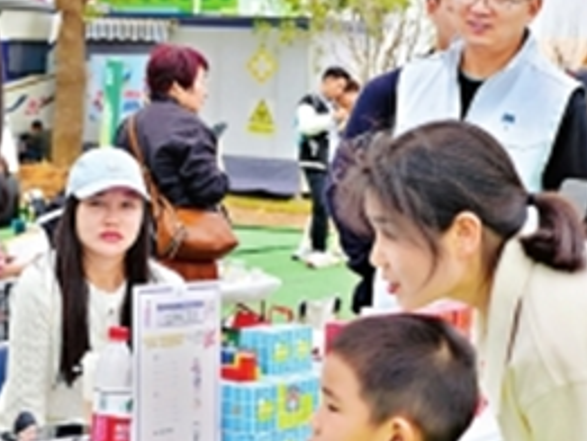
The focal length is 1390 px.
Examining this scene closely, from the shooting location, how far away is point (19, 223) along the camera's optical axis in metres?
8.10

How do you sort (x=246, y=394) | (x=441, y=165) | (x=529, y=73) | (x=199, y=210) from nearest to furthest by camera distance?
1. (x=441, y=165)
2. (x=246, y=394)
3. (x=529, y=73)
4. (x=199, y=210)

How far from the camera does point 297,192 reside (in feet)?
55.6

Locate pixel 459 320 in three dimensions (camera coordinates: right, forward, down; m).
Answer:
(0.31, 2.61, 0.19)

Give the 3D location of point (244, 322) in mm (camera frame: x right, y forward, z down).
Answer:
(-92, 2580, 189)

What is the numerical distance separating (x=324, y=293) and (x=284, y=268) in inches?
59.4

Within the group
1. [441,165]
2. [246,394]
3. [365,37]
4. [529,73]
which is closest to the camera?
[441,165]

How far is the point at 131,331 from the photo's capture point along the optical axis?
2.35m

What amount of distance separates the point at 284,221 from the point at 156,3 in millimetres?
6338

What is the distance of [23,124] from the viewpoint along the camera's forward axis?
17313mm

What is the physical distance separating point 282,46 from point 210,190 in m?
13.9

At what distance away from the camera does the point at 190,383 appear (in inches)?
89.5

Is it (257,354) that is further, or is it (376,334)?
(257,354)

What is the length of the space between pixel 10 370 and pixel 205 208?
1.90 meters

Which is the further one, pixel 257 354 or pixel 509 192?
pixel 257 354

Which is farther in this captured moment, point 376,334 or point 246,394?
point 246,394

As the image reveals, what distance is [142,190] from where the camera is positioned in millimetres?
3011

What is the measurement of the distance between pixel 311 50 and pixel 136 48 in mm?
2370

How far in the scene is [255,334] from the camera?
247cm

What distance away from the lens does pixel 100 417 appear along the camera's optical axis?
7.89ft

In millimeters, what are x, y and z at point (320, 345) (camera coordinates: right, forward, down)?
(52, 2715, 242)

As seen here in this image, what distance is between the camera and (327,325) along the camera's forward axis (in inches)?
110

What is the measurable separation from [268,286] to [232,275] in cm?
49
